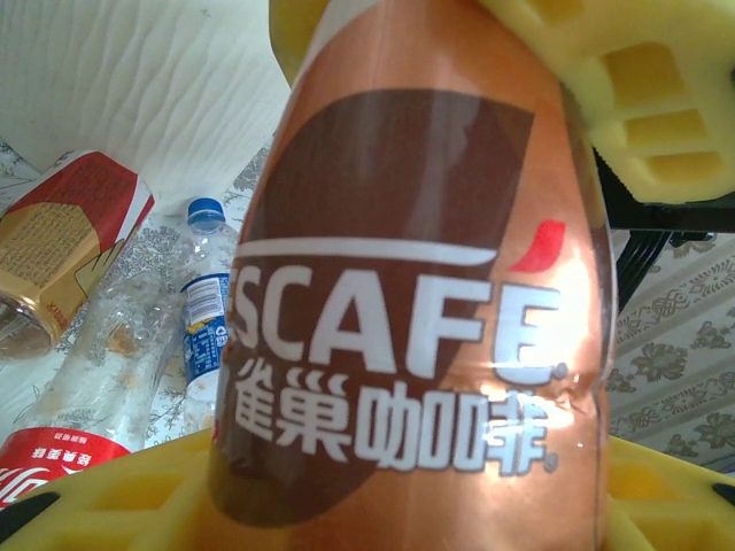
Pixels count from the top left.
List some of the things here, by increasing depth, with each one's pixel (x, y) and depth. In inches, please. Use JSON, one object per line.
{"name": "clear plastic bottle", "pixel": [95, 409], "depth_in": 11.0}
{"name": "clear plastic bottle", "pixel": [203, 258], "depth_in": 16.0}

